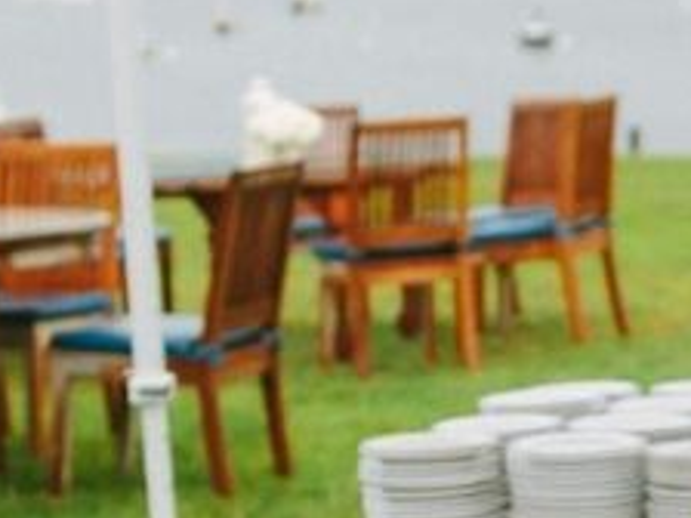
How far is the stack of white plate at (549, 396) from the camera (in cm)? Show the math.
Endpoints: (479, 404), (636, 396)
True size ≈ 24.3 cm
Size in the image = √((636 − 479)² + (404 − 396)²) = 157 px
Focal length ≈ 2700 px
Distance from the camera = focal length × true size ÷ size in the image = 2700 × 24.3 ÷ 157 = 417.9 cm
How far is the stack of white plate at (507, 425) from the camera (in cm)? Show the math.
Endpoints: (433, 427), (563, 427)
True size ≈ 18.8 cm
Size in the image = 563 − 433 = 130 px
Distance from the camera = focal length × true size ÷ size in the image = 2700 × 18.8 ÷ 130 = 390.5 cm
